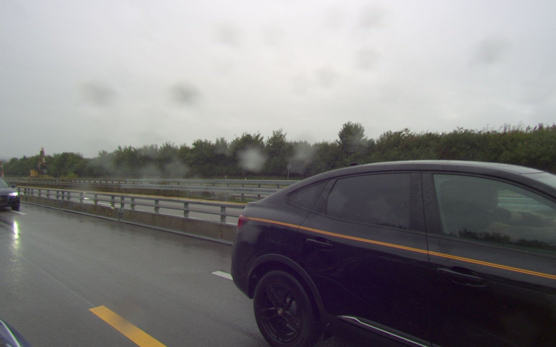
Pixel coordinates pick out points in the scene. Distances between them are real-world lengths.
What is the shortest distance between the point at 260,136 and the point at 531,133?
1481 inches

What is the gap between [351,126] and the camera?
45.7m

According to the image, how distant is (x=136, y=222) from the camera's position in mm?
10115

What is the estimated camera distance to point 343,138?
4553cm

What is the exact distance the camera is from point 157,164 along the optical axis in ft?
252

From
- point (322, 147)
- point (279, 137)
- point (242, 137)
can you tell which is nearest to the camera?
point (322, 147)

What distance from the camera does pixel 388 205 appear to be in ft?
10.5

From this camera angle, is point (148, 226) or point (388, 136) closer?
point (148, 226)

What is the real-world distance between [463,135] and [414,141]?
538 cm

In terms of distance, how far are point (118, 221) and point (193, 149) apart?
191 feet

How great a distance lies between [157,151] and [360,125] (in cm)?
4971

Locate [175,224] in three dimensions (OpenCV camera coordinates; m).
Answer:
(-2.57, 1.25, 8.68)

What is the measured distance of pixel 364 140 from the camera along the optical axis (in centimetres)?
4457

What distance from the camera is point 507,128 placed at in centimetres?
3819

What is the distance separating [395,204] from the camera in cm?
318

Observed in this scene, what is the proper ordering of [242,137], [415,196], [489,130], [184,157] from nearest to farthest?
[415,196]
[489,130]
[242,137]
[184,157]

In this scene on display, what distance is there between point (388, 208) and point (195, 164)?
63100 mm

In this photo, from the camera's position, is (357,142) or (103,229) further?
(357,142)

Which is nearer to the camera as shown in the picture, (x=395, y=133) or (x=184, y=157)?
(x=395, y=133)

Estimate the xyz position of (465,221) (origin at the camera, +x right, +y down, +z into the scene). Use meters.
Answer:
(1.72, 0.43, 3.12)

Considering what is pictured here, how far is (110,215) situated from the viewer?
11.5 meters

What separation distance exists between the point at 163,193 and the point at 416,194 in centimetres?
2398

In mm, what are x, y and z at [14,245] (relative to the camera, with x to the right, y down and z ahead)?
(-5773, 1523, 7641)
